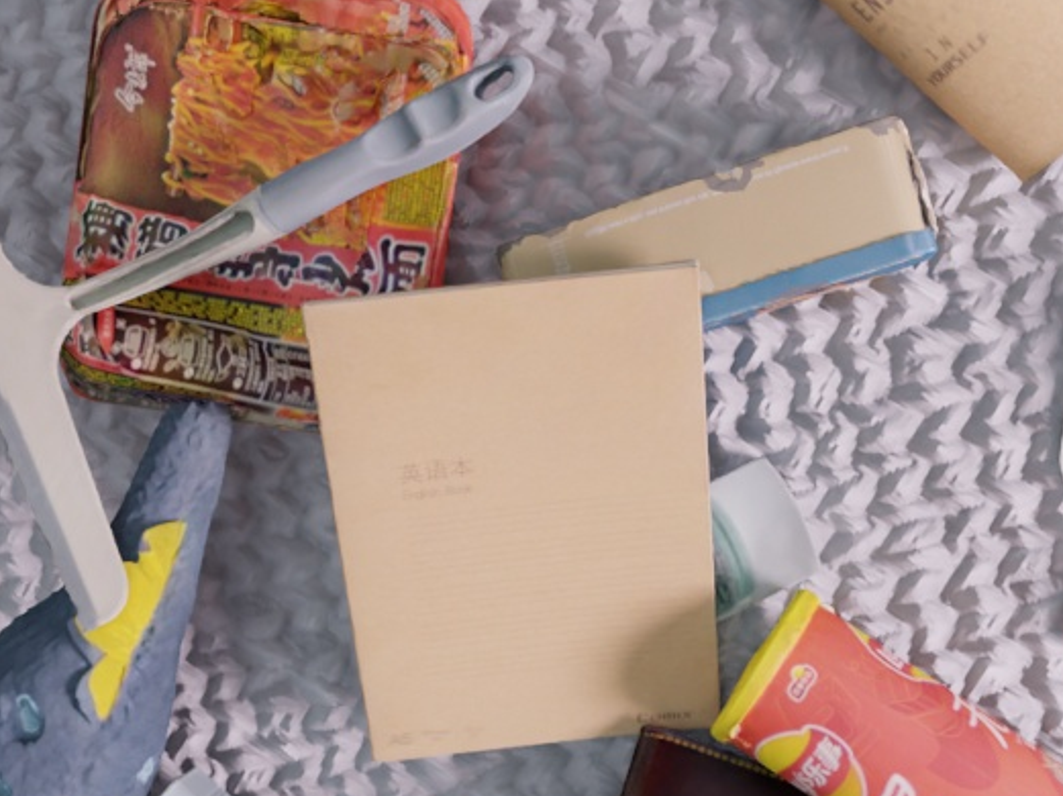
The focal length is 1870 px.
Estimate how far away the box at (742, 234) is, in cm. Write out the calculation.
Edge pixels: (505, 279), (913, 150)
True size ≈ 17.2 cm
Size in pixels = √((913 - 505)² + (279 - 150)²) = 428 px
Depth = focal length · true size / size in pixels = 1870 · 17.2 / 428 = 75.1 cm
